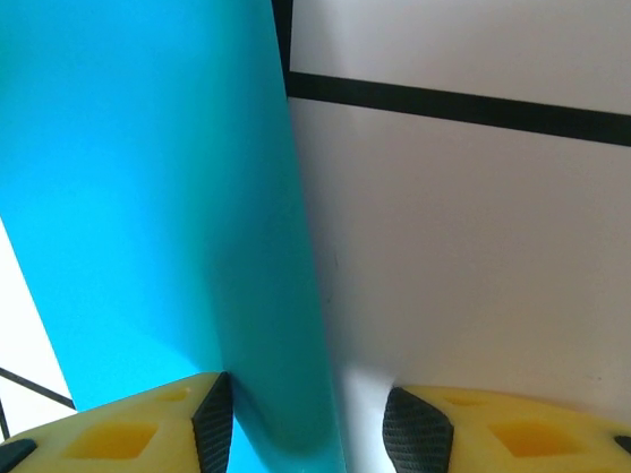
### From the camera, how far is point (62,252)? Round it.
4 inches

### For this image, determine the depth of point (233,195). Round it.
3 inches

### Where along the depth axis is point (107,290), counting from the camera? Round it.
4 inches

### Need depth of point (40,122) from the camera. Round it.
3 inches

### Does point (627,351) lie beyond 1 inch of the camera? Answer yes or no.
yes

